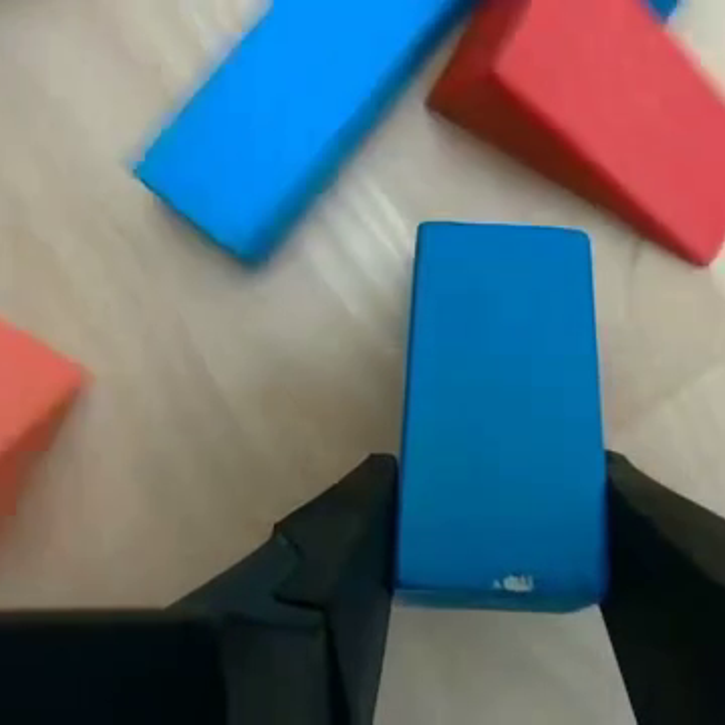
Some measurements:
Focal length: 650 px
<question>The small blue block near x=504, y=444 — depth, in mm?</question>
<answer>Close to 93 millimeters.</answer>
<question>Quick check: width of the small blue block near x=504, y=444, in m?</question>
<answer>Somewhere near 0.029 meters.</answer>
